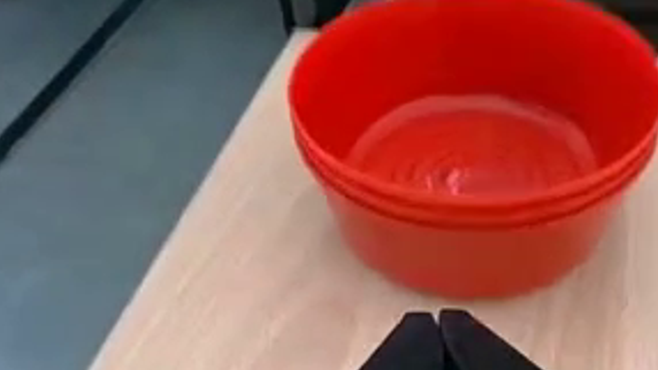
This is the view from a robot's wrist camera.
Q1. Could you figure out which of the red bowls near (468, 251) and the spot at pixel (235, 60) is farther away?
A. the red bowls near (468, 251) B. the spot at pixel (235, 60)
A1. B

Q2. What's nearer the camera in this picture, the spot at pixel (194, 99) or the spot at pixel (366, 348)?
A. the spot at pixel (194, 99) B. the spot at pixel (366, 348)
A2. B

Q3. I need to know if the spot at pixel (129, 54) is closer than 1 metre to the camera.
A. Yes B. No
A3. B

